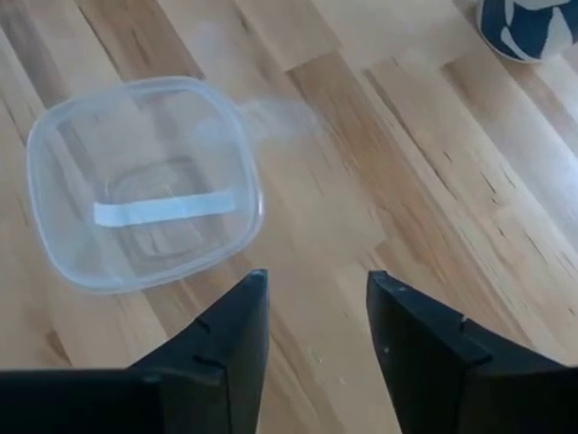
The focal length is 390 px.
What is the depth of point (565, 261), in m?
0.23
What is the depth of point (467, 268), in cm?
22.0
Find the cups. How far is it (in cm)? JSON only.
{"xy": [540, 24], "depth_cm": 22.6}
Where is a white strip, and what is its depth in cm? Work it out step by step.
Position in the image: (161, 211)
Opposite edges: (94, 216), (234, 202)
Apparent size = √((234 − 94)² + (216 − 202)²) = 141 px
Actual size ≈ 7.4 cm
Distance from the camera = focal length × actual size ÷ apparent size = 390 × 7.4 ÷ 141 = 20.5 cm
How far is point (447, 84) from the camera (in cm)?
25.1
